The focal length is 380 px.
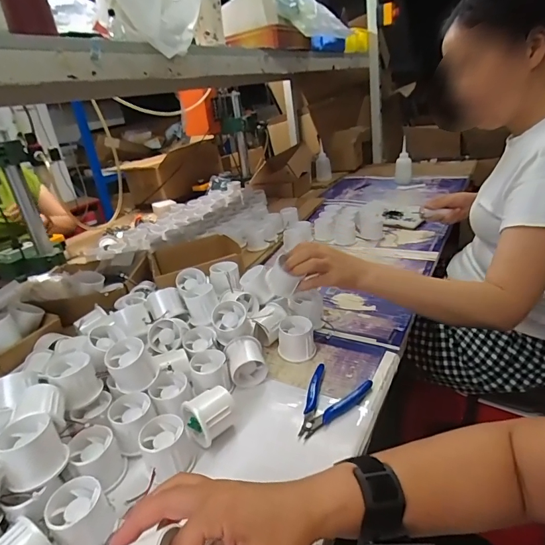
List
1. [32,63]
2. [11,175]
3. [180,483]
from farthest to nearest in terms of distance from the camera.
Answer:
[11,175] > [32,63] > [180,483]

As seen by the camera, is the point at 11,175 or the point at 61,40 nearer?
the point at 61,40

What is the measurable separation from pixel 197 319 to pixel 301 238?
46.9cm

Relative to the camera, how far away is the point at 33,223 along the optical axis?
104.6 centimetres

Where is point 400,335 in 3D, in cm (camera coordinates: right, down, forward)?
(20.2, 9.9, 61.3)

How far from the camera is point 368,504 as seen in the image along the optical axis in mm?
303

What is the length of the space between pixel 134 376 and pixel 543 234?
0.626 m

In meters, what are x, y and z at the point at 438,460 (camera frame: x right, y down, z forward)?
(0.143, 0.162, 0.340)

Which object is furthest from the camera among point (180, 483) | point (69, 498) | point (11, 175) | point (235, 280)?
point (11, 175)

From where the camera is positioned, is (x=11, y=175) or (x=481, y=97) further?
(x=11, y=175)

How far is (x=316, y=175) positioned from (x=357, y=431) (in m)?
1.331

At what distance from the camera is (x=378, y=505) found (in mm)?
301

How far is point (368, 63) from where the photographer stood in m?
1.722

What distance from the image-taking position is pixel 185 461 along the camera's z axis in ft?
1.458

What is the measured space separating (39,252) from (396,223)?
1.010 meters

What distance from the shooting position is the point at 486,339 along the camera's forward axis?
77.0 cm

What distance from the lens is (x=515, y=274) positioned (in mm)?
608

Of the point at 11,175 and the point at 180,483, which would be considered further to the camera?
the point at 11,175

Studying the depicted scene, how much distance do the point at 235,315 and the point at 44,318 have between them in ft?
1.278

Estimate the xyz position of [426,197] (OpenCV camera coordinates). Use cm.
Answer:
(51.5, -25.1, 129.1)

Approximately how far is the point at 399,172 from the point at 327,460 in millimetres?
1279

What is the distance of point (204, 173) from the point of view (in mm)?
1802

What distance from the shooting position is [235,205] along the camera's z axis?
4.233 ft
